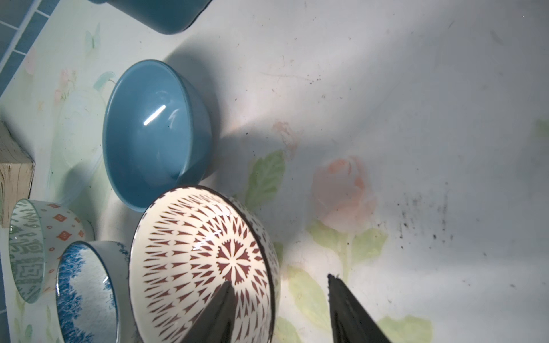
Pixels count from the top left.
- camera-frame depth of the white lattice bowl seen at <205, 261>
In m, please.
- I'd say 0.165 metres.
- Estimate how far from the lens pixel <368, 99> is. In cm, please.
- It's about 12.9 centimetres away.
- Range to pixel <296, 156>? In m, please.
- That's 0.151 metres.
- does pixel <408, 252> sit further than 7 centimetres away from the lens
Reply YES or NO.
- YES
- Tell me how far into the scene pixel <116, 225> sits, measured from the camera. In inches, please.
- The depth is 10.3 inches.
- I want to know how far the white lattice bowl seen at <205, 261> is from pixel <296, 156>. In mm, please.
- roughly 113 millimetres
